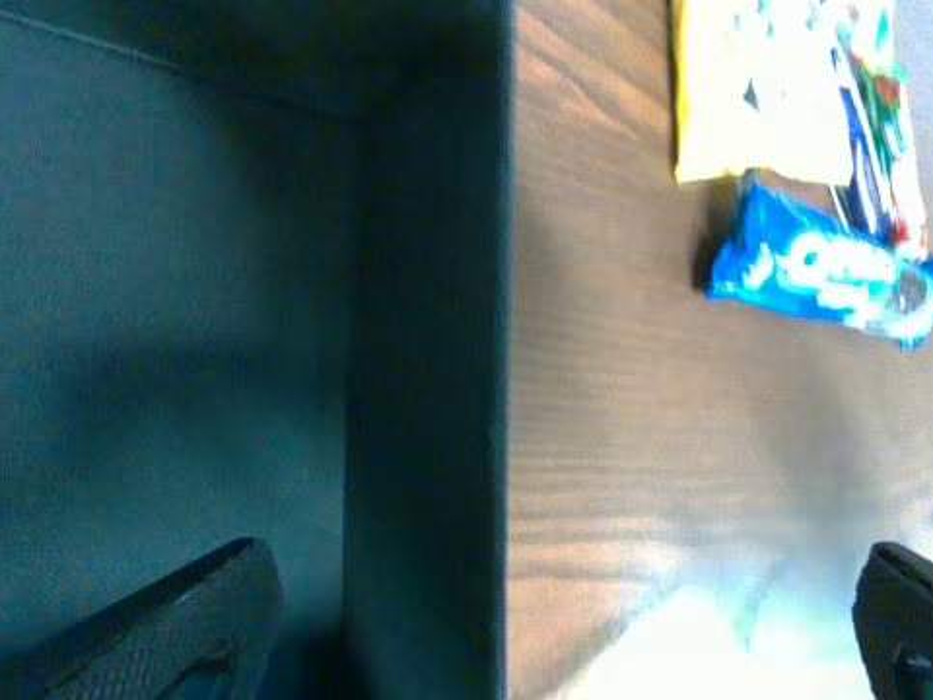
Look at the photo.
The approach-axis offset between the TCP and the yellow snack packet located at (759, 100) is 22.4 centimetres.
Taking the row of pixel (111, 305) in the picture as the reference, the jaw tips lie below it.
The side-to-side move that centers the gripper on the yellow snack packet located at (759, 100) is 8.6 centimetres to the right.
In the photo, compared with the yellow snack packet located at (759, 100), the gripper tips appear lower.
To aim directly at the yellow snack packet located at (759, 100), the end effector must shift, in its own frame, up.
